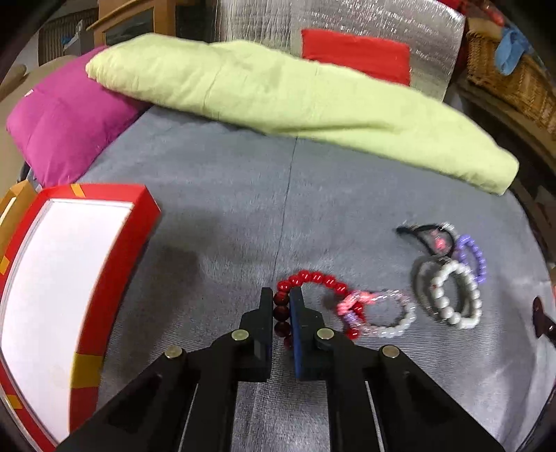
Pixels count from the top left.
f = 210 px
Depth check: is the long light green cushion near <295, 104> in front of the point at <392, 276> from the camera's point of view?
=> no
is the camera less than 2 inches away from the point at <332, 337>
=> no
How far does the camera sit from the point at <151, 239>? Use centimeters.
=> 16.2
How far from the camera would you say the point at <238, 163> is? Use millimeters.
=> 230
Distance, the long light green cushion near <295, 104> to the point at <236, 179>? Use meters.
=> 0.140
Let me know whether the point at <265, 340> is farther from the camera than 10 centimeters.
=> no
